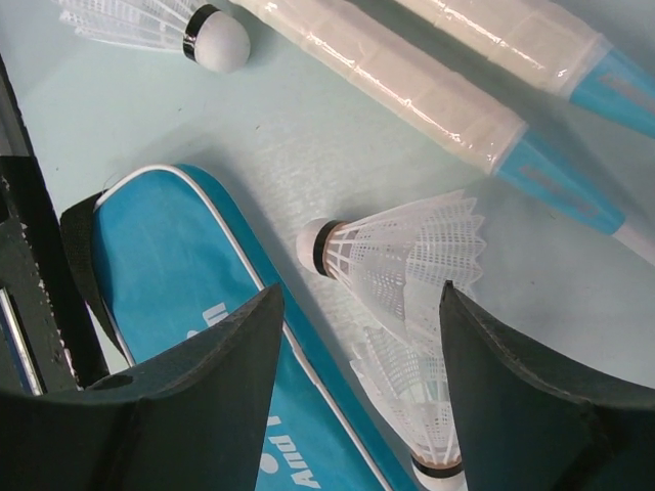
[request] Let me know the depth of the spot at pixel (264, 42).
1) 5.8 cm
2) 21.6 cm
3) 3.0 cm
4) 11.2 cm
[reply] 2
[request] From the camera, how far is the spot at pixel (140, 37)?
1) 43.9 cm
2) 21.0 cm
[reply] 2
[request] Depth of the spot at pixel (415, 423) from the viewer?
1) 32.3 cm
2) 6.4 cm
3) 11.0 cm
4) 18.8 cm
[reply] 4
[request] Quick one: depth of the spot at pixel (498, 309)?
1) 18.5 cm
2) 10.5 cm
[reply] 1
